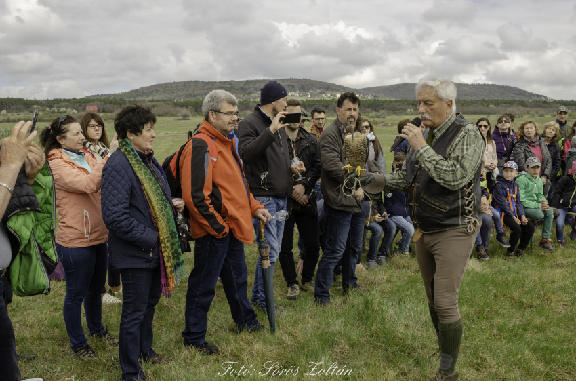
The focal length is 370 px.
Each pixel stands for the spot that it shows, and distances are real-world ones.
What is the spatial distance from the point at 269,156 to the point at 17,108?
6748 centimetres

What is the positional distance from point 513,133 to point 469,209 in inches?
286

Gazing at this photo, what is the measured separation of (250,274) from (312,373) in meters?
2.87

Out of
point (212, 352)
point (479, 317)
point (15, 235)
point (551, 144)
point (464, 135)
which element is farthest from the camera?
point (551, 144)

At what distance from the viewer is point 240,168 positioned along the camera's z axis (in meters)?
3.76

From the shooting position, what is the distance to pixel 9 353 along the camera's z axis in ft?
7.13

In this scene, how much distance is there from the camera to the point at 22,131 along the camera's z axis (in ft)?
7.18

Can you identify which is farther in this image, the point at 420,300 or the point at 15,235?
the point at 420,300

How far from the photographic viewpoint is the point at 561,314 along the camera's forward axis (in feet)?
14.8

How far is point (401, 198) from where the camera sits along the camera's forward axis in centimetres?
679

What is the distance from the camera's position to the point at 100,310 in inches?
153

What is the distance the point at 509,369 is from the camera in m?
3.34

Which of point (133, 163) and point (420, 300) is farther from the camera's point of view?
point (420, 300)

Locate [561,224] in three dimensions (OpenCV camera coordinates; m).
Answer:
(5.61, 0.70, 7.66)

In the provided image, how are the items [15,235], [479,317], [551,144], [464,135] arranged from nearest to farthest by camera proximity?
[15,235], [464,135], [479,317], [551,144]

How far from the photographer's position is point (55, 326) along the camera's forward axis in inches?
167

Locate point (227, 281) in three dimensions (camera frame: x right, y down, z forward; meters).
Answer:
(-0.62, 0.94, 3.83)

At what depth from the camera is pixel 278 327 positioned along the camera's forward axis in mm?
3947

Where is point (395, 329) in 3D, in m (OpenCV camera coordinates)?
(1.07, 1.38, 3.71)

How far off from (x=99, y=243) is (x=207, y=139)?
145 cm

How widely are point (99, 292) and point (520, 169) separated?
818 cm

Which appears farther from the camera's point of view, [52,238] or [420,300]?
[420,300]

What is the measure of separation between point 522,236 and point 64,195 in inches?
300
